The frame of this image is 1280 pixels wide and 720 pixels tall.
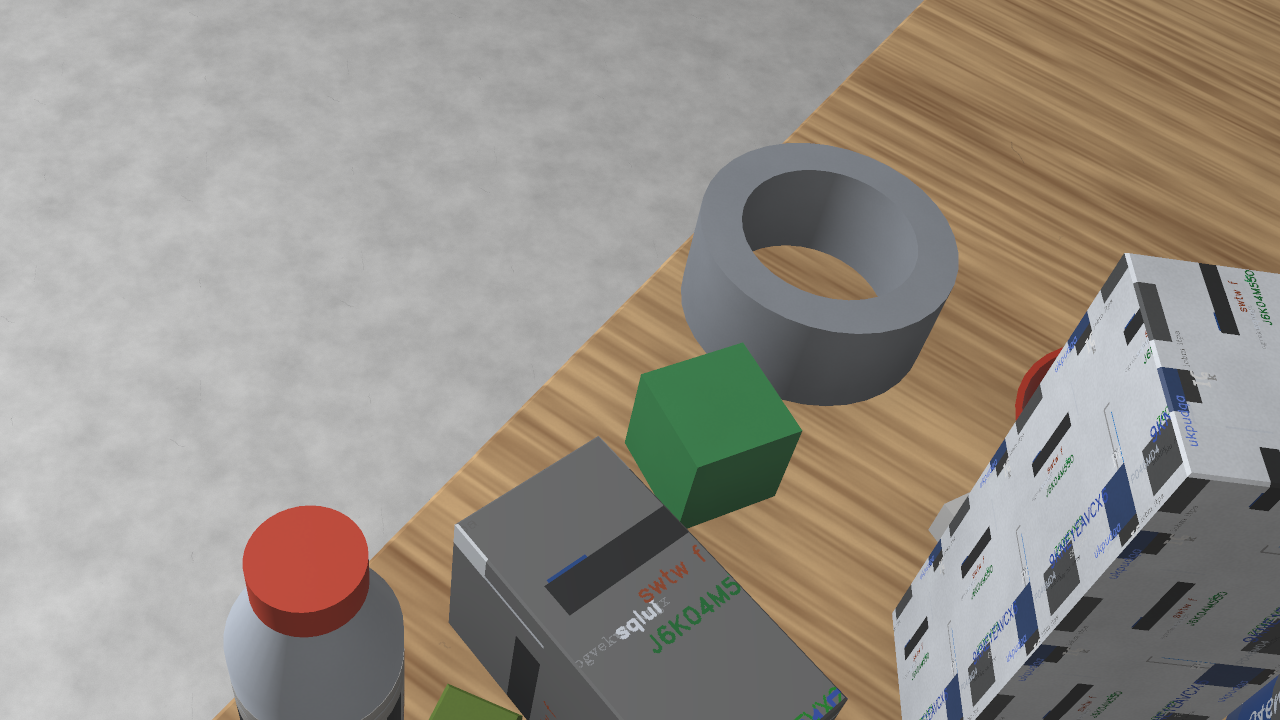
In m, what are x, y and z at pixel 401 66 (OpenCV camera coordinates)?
(-0.356, -0.438, 1.875)

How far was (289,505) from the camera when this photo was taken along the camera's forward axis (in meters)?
1.385

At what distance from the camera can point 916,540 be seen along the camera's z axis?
0.496 meters

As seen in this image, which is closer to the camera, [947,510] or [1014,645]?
[1014,645]

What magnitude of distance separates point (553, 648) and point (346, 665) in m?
0.073

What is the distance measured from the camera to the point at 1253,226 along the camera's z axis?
648 mm

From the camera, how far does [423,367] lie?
153.1cm

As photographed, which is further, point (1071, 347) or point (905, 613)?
point (905, 613)

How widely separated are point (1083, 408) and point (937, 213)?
8.94 inches

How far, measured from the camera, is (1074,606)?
1.061ft

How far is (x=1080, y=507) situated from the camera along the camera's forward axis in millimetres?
327

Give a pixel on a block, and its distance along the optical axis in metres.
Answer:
(711,434), 0.457 metres

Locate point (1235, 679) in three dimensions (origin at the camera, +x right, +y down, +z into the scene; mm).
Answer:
(167, 89, 352)

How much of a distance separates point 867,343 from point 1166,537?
213 mm

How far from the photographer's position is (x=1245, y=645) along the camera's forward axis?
1.102 feet

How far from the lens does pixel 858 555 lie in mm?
487

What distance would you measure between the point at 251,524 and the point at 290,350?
0.244m

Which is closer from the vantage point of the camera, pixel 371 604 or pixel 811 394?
pixel 371 604
